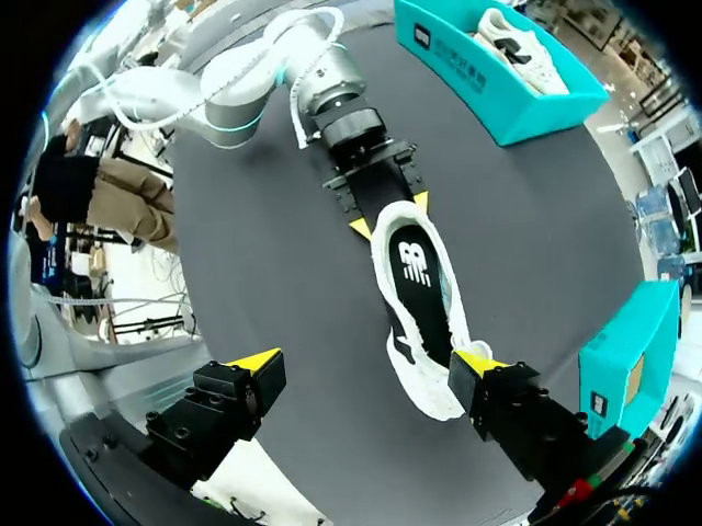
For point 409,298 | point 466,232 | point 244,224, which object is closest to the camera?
point 409,298

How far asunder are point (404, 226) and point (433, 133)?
186mm

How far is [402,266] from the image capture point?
0.938ft

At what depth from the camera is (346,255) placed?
13.07 inches

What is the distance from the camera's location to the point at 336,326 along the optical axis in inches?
13.03

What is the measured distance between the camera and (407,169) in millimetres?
273

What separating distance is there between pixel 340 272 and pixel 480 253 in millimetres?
207

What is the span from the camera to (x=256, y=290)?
0.35 metres

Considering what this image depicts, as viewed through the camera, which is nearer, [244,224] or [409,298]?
[409,298]

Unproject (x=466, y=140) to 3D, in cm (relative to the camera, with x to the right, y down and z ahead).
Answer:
(16.2, -21.3, 31.4)

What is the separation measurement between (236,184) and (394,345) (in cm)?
39.5

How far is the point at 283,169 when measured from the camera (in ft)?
1.15

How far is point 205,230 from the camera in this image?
0.37 m

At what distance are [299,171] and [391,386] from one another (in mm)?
373

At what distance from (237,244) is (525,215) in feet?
1.60

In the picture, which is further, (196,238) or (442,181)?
(196,238)

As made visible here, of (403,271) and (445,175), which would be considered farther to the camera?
(445,175)

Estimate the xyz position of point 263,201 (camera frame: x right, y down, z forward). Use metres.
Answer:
(-0.180, -0.117, 0.354)

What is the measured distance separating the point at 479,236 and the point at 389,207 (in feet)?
0.56

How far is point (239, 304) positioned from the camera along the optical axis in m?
0.35

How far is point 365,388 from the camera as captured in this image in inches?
12.69

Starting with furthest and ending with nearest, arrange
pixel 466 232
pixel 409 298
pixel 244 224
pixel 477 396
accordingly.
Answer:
pixel 244 224 > pixel 466 232 > pixel 409 298 > pixel 477 396

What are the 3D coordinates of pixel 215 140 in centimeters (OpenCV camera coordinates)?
(-24.0, -20.2, 25.9)
